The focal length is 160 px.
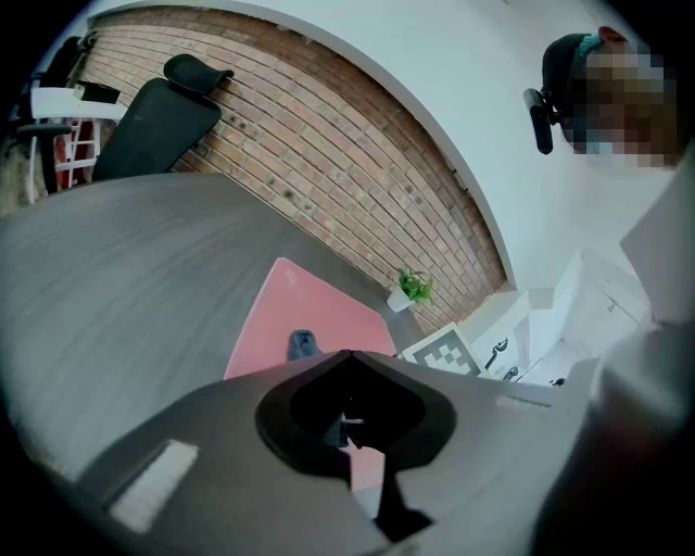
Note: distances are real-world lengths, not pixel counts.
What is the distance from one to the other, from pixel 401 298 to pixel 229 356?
64.9 cm

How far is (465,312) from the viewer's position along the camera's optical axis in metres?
1.14

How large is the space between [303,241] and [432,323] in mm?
1080

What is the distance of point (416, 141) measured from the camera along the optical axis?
562mm

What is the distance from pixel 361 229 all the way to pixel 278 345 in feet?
2.02

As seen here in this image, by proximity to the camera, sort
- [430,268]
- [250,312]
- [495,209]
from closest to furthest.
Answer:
[250,312] → [495,209] → [430,268]

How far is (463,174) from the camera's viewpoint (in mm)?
577

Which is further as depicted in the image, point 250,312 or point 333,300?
point 333,300

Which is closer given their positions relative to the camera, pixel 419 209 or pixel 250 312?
pixel 250 312

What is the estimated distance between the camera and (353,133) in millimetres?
531

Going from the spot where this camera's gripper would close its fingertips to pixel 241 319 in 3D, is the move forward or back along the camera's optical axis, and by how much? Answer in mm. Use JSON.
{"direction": "forward", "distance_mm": 102}

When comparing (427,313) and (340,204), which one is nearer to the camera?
(340,204)

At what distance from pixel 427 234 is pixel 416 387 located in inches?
33.38

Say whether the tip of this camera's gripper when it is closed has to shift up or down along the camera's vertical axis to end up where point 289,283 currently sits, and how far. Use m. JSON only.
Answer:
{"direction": "up", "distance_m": 0.031}

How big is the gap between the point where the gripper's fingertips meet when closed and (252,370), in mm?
160

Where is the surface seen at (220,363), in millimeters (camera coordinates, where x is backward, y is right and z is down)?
(-149, -151, 105)

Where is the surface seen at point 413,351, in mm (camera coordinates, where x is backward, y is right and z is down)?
(-137, 58, 72)

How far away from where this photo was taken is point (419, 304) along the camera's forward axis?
3.312 ft

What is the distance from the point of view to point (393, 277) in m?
0.88

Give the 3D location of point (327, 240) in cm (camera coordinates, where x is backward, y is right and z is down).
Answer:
(-73.6, -10.3, -15.3)

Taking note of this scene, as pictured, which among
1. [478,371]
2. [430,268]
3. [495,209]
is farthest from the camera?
[430,268]

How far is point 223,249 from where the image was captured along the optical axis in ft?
0.91

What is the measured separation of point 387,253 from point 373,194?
292 millimetres

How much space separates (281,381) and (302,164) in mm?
720

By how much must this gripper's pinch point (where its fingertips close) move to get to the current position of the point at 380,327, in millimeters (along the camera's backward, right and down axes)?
(-396, 91, 119)

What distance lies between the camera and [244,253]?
0.32 m

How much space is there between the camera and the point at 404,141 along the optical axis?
0.56 m
